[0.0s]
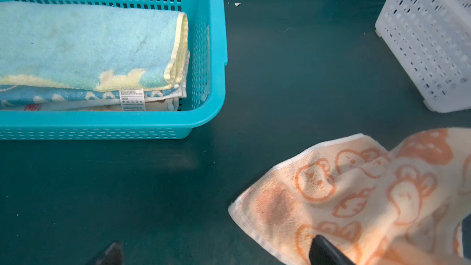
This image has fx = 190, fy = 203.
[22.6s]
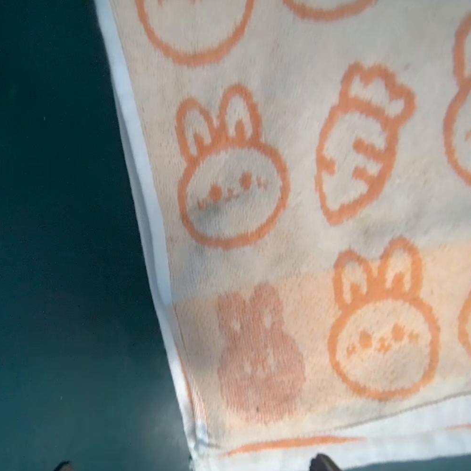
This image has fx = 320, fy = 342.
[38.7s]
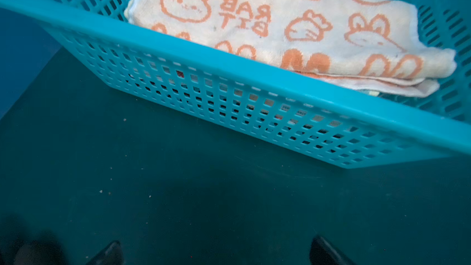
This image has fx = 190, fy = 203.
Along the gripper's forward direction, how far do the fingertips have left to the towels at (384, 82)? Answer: 0.096 metres.
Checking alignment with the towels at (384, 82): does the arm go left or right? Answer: Right.
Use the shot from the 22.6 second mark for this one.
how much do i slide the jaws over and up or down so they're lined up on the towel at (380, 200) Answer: Right by 0.083 metres, up by 0.055 metres.
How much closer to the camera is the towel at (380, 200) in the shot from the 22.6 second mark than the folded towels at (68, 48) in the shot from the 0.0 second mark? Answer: 0.093 metres.
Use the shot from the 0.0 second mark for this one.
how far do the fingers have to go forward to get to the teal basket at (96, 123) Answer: 0.070 metres.
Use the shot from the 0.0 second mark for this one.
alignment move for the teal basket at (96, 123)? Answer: Left by 0.090 metres, up by 0.031 metres.
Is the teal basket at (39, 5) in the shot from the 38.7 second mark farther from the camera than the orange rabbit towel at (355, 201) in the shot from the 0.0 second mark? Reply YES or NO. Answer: NO.
